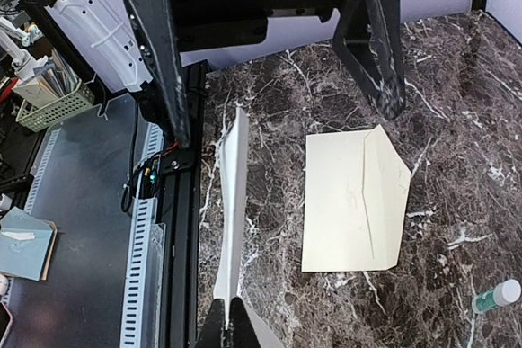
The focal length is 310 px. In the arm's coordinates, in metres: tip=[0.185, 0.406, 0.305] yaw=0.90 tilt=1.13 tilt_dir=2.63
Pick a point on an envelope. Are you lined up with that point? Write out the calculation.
Envelope: pixel (357, 174)
Going straight down, the gripper lands at: (307, 340)
Error right in the picture ≈ 0.099 m
Error up in the picture ≈ 0.213 m
Picture right, in the arm's axes = (cos(yaw), sin(yaw)) = (cos(0.90), sin(0.90)) = (0.622, 0.783)
Picture up, in the arm's axes = (-sin(yaw), cos(yaw)) = (-0.783, 0.622)
Move = error right × picture right + error up × picture up = 0.099 × (0.622, 0.783) + 0.213 × (-0.783, 0.622) = (-0.105, 0.210) m
Target = tip + move = (0.185, 0.406) + (-0.105, 0.210) = (0.080, 0.616) m
Length of the move = √((-0.105)² + 0.210²) = 0.235 m
Lined up (within 0.02 m)? 0.235 ≥ 0.02, so no
